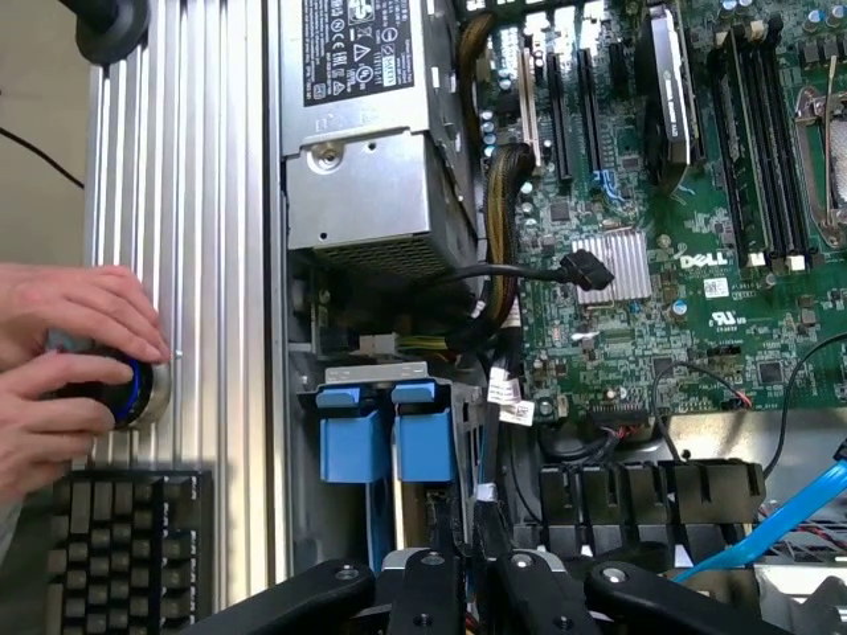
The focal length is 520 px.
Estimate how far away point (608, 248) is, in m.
0.33
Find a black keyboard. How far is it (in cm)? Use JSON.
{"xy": [118, 544], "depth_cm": 37.3}
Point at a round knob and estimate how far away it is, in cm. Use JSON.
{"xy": [133, 394], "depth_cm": 39.6}
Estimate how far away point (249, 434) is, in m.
0.40
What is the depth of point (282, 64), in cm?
23.4
